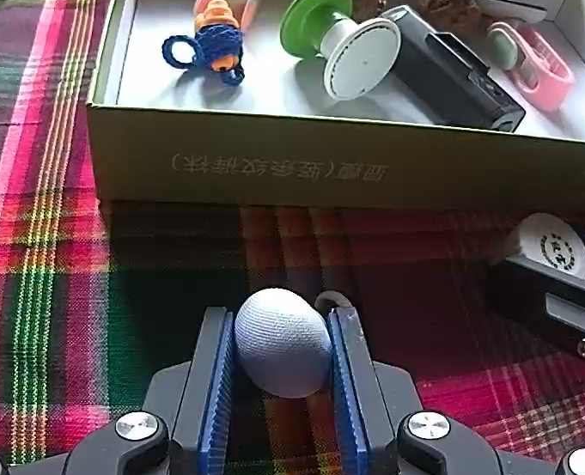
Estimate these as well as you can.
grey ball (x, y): 284,351
